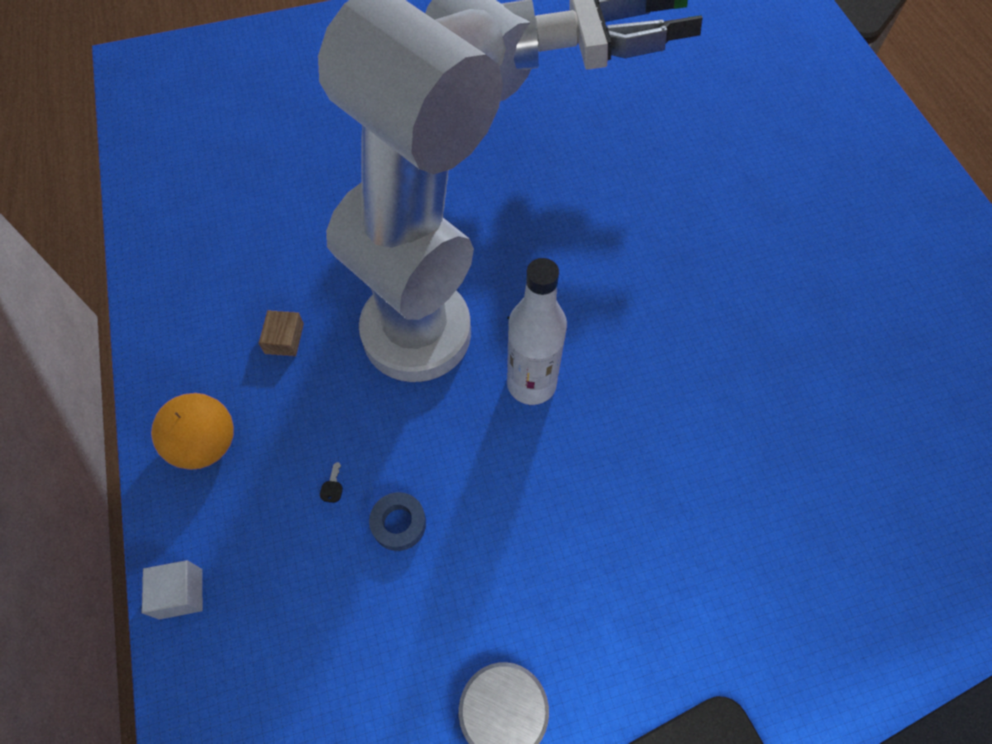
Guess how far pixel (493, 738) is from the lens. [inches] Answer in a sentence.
Pixel (493, 738) sits about 26.3 inches away.

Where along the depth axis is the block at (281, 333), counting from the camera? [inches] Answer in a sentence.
It's about 34.3 inches away.

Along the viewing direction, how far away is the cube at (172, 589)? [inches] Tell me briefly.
Close to 28.3 inches.

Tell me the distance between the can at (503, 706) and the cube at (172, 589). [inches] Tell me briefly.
Around 13.6 inches, point to point.

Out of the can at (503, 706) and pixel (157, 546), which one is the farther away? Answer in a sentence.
Pixel (157, 546) is the more distant one.

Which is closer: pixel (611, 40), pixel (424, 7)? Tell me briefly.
Pixel (611, 40), it seems.

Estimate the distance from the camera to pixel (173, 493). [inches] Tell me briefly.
Somewhere near 31.9 inches.

